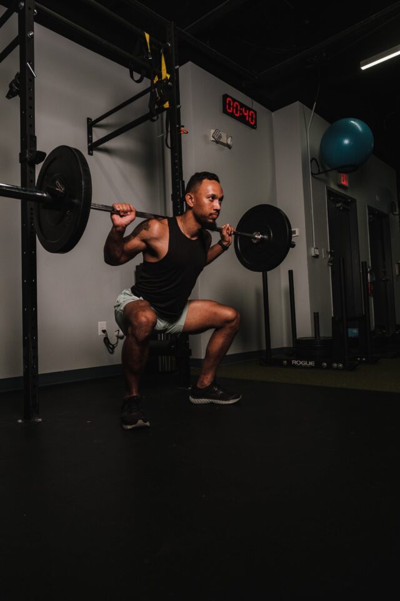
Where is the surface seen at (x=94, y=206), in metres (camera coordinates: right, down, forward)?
(-0.42, -0.37, 1.67)

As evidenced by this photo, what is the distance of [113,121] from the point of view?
329cm

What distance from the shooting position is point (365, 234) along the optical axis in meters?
5.48

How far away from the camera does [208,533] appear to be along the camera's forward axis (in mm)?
844

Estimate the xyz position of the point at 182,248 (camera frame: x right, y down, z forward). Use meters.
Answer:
(-0.08, -0.24, 1.98)

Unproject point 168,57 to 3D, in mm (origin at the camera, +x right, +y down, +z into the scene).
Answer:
(-197, -1514, 2617)

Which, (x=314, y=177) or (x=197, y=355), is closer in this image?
(x=197, y=355)

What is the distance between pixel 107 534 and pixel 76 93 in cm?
308

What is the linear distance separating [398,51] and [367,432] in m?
3.44

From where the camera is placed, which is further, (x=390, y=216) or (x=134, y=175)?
(x=390, y=216)

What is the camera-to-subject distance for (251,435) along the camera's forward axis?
1514 mm

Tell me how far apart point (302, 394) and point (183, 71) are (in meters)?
2.92

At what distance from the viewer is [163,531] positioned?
855 mm

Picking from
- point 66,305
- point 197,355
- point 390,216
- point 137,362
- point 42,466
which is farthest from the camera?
point 390,216

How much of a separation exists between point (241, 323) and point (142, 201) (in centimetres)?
143

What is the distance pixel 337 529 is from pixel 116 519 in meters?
0.47

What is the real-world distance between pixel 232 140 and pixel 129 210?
2560mm

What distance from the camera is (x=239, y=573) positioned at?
708 mm

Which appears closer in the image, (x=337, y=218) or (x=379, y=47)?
(x=379, y=47)

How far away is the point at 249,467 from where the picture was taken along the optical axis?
1.20m

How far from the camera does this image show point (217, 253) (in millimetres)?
2271

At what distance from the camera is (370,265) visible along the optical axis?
5465 millimetres

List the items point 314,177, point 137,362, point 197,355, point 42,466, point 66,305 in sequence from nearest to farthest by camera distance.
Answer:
point 42,466
point 137,362
point 66,305
point 197,355
point 314,177
